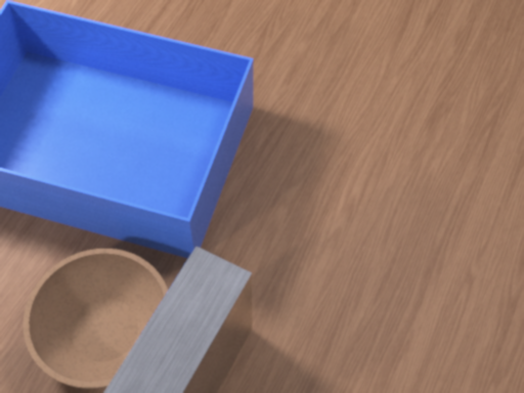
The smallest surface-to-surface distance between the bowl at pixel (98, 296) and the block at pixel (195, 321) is 0.4 cm.
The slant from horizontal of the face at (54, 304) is 46 deg.
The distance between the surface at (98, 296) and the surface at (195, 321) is 16.6 cm.
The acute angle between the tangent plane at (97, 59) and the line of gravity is 0 deg.
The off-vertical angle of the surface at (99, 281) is 50 deg.
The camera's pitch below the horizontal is 60 deg.
